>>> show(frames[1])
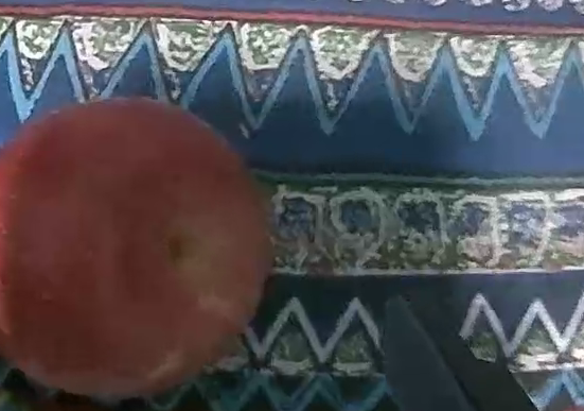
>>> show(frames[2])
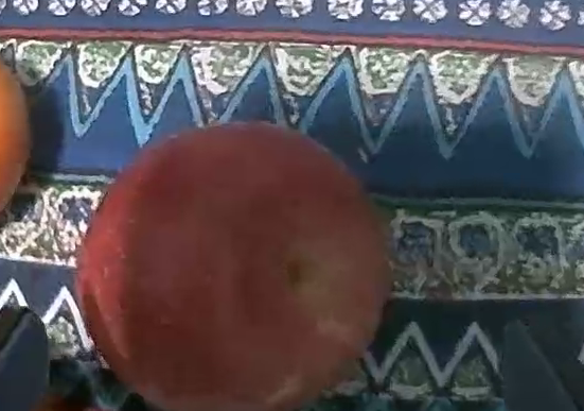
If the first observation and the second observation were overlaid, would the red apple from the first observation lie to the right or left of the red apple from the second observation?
Left
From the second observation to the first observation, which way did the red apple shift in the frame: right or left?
Left
